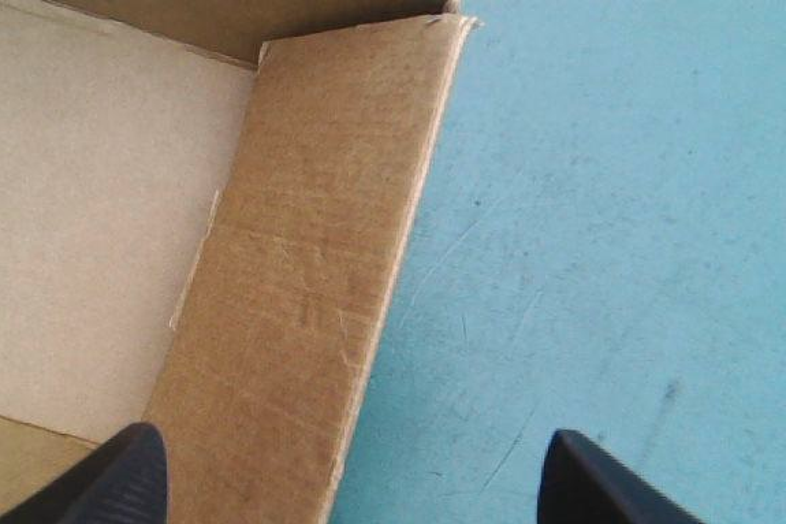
1. How much more must the gripper move forward for its fingers to be level with the box @ (164, 190)? (in meters)
about 0.185 m
2. up or down, end-effector frame, gripper line to the box @ (164, 190), how far
(in meters)
0.013 m up
3. Tell me whether the box @ (164, 190) sits left of the fingers. True or false?
true
